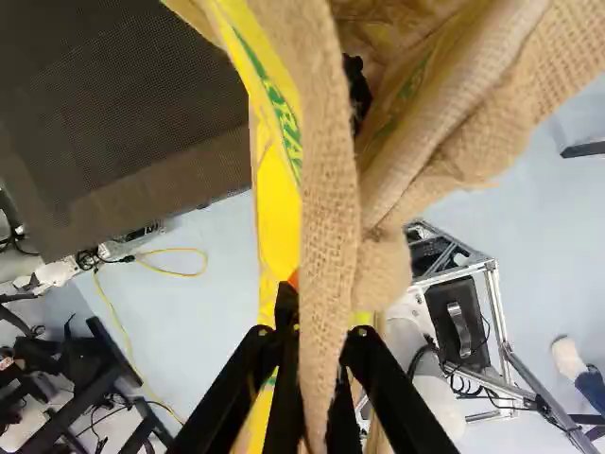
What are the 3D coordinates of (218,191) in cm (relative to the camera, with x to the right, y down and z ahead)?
(-19.8, -9.5, 48.0)

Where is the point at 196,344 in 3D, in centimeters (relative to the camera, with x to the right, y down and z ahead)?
(-75.9, 71.5, 147.3)

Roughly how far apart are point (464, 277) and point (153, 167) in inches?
31.55

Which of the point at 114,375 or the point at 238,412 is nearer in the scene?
the point at 238,412

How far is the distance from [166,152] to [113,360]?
1.806m

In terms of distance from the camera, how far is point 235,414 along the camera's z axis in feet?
0.315

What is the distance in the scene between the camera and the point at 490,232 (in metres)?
1.064

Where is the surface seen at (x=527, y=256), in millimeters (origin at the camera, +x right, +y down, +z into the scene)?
(1054, 101, 1079)

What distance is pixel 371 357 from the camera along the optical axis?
0.110 metres

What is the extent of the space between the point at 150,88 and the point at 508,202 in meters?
1.357

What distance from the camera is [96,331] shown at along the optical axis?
59.50 inches

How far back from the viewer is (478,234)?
1.073m

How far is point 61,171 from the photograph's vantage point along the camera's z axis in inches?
19.65

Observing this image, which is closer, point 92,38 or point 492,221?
point 92,38

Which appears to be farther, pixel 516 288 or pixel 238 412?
pixel 516 288

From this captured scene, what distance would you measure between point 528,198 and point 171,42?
1.394m

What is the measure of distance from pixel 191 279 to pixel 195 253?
0.178 metres

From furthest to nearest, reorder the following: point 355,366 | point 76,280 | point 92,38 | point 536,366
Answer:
1. point 76,280
2. point 536,366
3. point 92,38
4. point 355,366

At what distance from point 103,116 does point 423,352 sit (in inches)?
32.90

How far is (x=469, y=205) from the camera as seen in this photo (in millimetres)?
1039

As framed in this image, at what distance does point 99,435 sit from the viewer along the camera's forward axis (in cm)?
154.7

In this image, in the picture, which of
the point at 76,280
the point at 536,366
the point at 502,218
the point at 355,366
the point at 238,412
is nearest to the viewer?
the point at 238,412

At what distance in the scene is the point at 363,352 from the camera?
0.381 ft
